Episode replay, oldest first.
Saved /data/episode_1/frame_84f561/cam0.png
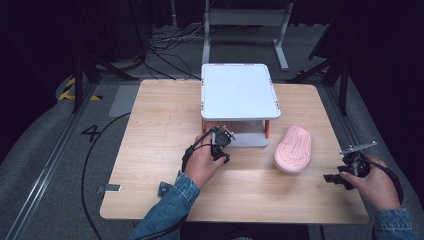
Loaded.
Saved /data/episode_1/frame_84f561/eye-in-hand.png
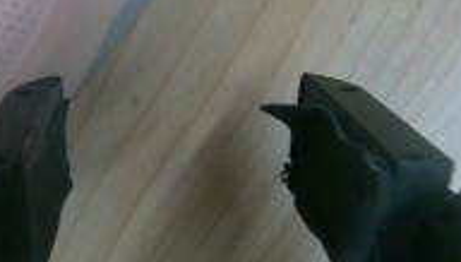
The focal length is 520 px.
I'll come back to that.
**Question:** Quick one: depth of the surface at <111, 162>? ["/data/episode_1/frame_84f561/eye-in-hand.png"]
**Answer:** 0.128 metres

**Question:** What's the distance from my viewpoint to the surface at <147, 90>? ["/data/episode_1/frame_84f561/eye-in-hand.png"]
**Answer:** 0.131 metres

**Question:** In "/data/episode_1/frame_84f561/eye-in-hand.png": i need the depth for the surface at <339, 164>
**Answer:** 0.091 metres

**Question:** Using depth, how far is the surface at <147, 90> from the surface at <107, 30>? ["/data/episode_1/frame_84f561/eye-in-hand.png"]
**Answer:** 0.018 metres

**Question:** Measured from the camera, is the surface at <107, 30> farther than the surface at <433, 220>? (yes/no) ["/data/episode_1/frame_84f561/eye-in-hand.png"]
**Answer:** yes

